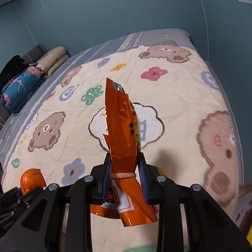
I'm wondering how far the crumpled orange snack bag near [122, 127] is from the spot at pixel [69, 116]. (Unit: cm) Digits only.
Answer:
35.6
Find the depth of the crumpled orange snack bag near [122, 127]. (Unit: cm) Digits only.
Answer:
8.9
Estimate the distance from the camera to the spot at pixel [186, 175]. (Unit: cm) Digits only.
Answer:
16.0
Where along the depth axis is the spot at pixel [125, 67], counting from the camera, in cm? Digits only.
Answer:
43.1
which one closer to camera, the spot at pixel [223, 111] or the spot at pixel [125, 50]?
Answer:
spot at pixel [223, 111]
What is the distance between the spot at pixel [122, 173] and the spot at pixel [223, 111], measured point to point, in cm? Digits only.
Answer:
25.3
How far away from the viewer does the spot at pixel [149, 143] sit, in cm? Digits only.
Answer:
22.3
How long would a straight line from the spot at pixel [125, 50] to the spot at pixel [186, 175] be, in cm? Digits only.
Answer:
61.0
